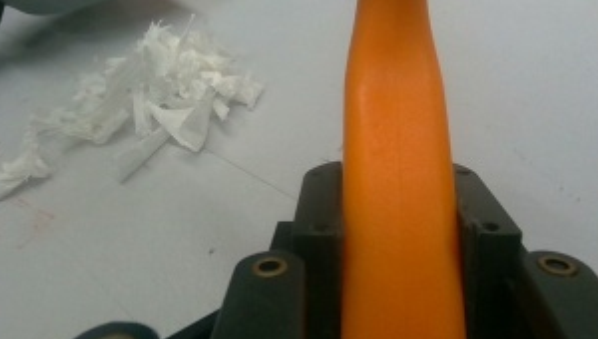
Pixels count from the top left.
Q1. Tell me the distance from the camera to the scraps near (140, 102). Use millimeters.
A1. 296

Q2. How far off is the brush handle near (399, 182) from whoever took this picture, in millimeters?
A2. 84

Q3. What's the depth to the point at (32, 240), in millimeters?
A3. 255

Q4. Depth reading at the point at (274, 194), in millimeters?
A4. 235

